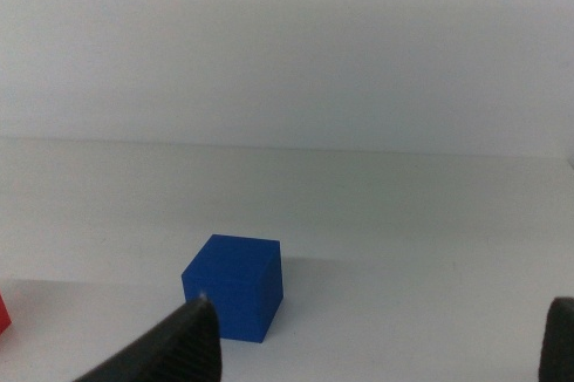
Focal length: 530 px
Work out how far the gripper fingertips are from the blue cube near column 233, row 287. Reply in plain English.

9.2 inches from the fingertips.

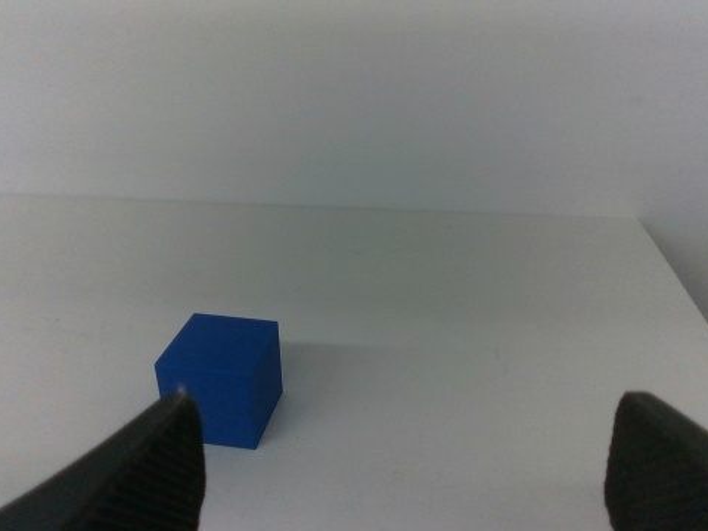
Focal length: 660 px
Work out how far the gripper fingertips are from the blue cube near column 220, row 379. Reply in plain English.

9.2 inches from the fingertips.

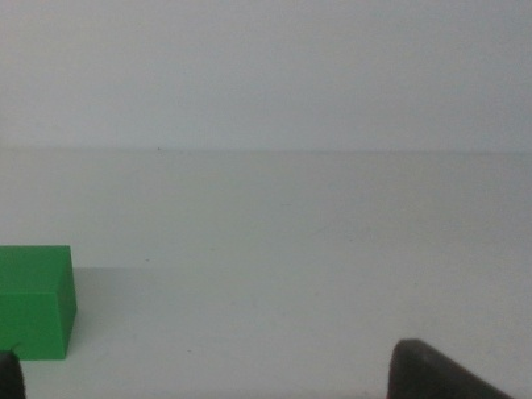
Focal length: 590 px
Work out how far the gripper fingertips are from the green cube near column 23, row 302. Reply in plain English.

9.6 inches from the fingertips.

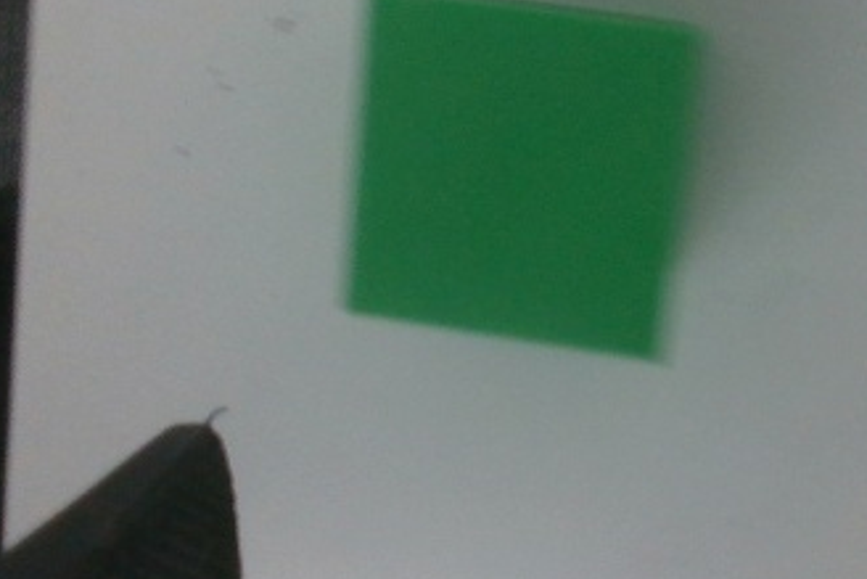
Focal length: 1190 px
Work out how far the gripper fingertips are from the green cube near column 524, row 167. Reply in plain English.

2.9 inches from the fingertips.

